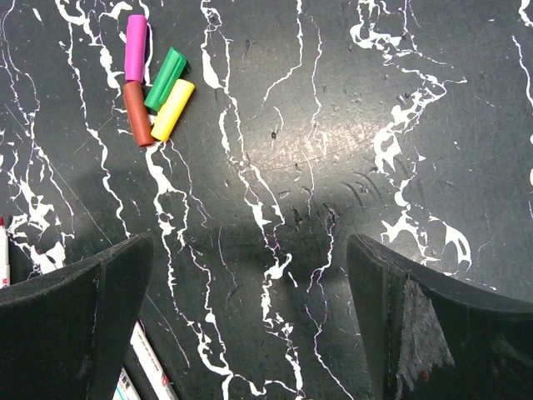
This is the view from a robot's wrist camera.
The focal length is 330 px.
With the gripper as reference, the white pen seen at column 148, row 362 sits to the left.
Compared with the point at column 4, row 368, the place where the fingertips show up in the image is higher.
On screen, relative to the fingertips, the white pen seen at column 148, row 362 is lower.
